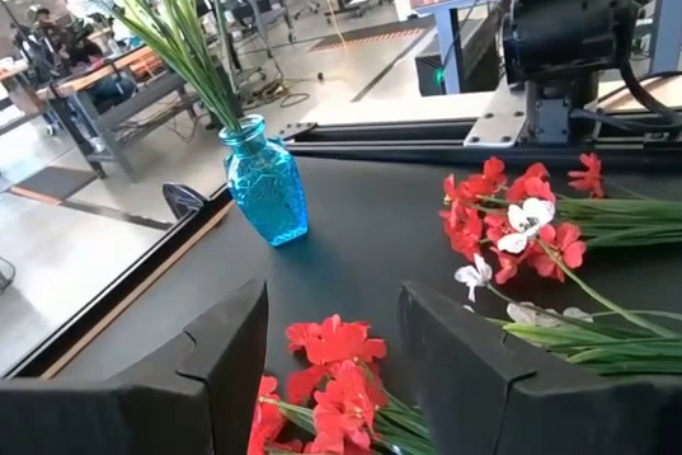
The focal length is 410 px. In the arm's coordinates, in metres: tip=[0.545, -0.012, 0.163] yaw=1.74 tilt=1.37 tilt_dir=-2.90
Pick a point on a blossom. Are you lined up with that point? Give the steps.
Blossom: at (530, 217)
Where the gripper would land if lowered vertically: below the image
Error right in the image ≈ 0.095 m
Error up in the image ≈ 0.107 m
Image right, in the arm's axes = (cos(yaw), sin(yaw)) = (cos(1.74), sin(1.74)) = (-0.168, 0.986)
Image up, in the arm's axes = (-sin(yaw), cos(yaw)) = (-0.986, -0.168)
Move = error right × image right + error up × image up = 0.095 × (-0.168, 0.986) + 0.107 × (-0.986, -0.168) = (-0.121, 0.076) m
New position = tip + move = (0.545, -0.012) + (-0.121, 0.076) = (0.424, 0.064) m
Length of the move = √((-0.121)² + 0.076²) = 0.143 m
Lined up (within 0.02 m)? 0.143 ≥ 0.02, so no
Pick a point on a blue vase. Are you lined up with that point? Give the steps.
Blue vase: at (264, 183)
Where the gripper would land if lowered vertically: below the image
Error right in the image ≈ -0.072 m
Error up in the image ≈ 0.268 m
Image right, in the arm's axes = (cos(yaw), sin(yaw)) = (cos(1.74), sin(1.74)) = (-0.168, 0.986)
Image up, in the arm's axes = (-sin(yaw), cos(yaw)) = (-0.986, -0.168)
Move = error right × image right + error up × image up = -0.072 × (-0.168, 0.986) + 0.268 × (-0.986, -0.168) = (-0.252, -0.116) m
New position = tip + move = (0.545, -0.012) + (-0.252, -0.116) = (0.293, -0.128) m
Length of the move = √((-0.252)² + (-0.116)²) = 0.277 m
Lined up (within 0.02 m)? 0.277 ≥ 0.02, so no
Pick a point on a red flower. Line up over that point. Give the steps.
Red flower: at (589, 177)
Where the gripper would land if lowered vertically: below the image
Error right in the image ≈ 0.179 m
Error up in the image ≈ 0.201 m
Image right, in the arm's axes = (cos(yaw), sin(yaw)) = (cos(1.74), sin(1.74)) = (-0.168, 0.986)
Image up, in the arm's axes = (-sin(yaw), cos(yaw)) = (-0.986, -0.168)
Move = error right × image right + error up × image up = 0.179 × (-0.168, 0.986) + 0.201 × (-0.986, -0.168) = (-0.228, 0.143) m
New position = tip + move = (0.545, -0.012) + (-0.228, 0.143) = (0.317, 0.131) m
Length of the move = √((-0.228)² + 0.143²) = 0.269 m
Lined up before the move (within 0.02 m)? 0.269 ≥ 0.02, so no
